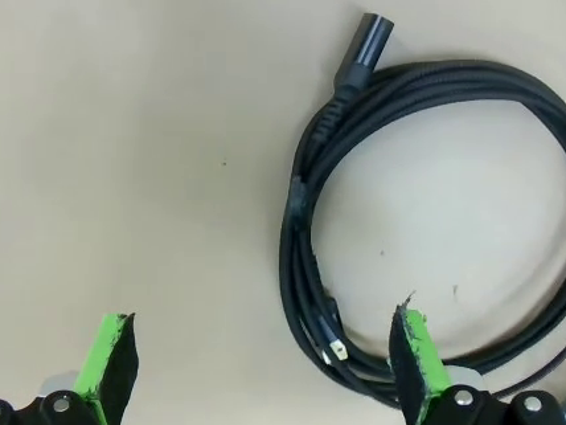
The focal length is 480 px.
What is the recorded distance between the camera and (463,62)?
182 millimetres

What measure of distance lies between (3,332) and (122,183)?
0.119 m

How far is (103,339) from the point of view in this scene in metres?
0.119

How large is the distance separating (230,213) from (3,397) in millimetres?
190

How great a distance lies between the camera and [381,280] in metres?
0.222

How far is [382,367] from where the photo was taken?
0.757 feet

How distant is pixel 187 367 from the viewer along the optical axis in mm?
235

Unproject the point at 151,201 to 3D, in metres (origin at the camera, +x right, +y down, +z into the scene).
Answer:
(-0.059, -0.004, 0.209)

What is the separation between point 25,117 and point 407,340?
0.187 metres

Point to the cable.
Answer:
(299, 208)

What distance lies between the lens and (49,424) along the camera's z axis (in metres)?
0.085

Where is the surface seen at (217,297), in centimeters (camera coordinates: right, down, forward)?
(-3.1, 4.0, 22.3)

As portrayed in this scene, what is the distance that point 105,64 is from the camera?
0.191 m

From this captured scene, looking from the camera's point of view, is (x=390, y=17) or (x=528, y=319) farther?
(x=528, y=319)

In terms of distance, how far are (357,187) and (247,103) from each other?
6.0 cm

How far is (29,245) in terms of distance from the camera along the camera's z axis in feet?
0.702

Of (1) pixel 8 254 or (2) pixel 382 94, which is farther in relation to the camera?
(1) pixel 8 254
